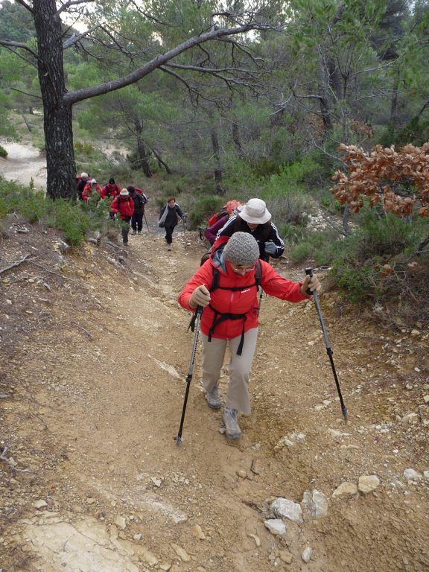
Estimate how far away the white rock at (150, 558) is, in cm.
214.6
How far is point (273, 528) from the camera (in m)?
2.57
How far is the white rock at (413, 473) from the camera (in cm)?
280.3
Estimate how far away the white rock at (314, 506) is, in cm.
271.1
